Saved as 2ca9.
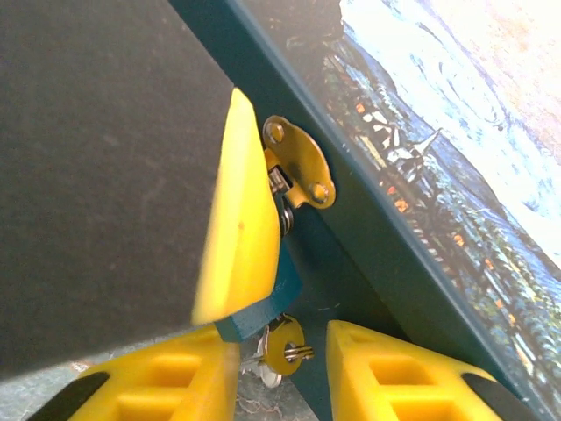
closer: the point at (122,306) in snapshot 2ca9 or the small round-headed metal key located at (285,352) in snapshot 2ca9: the point at (122,306) in snapshot 2ca9
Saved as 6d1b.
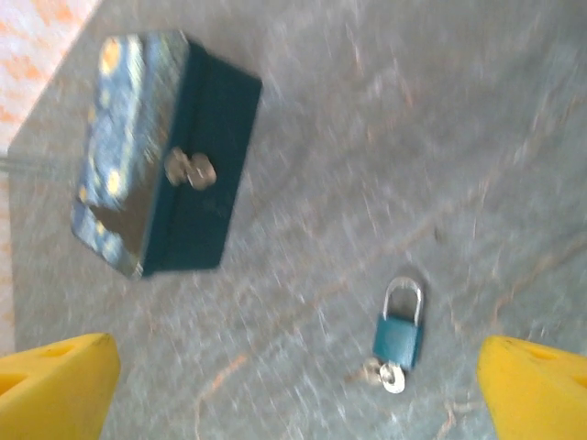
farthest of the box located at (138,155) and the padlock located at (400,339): the box
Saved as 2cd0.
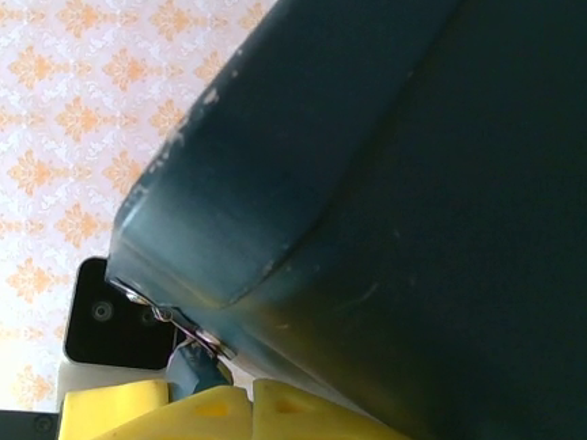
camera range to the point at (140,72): 70.7 centimeters
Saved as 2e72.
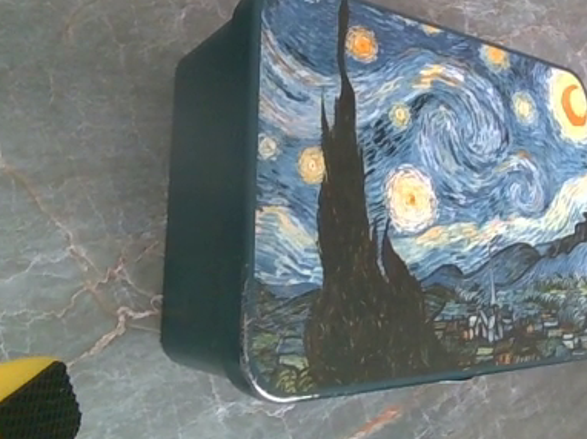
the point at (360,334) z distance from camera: 18.8 centimeters
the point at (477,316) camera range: 21.4 centimeters
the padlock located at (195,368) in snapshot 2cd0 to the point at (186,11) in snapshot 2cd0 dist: 69.4 centimeters
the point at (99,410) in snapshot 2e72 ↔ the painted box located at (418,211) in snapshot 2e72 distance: 12.9 centimeters
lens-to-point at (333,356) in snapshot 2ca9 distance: 8.3 centimeters
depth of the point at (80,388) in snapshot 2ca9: 6.0 centimeters
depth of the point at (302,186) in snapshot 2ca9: 7.9 centimeters
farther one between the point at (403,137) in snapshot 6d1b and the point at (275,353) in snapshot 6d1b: the point at (275,353) in snapshot 6d1b
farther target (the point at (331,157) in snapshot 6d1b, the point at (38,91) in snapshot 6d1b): the point at (38,91) in snapshot 6d1b
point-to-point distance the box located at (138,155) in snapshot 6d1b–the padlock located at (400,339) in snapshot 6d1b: 21.2 centimeters
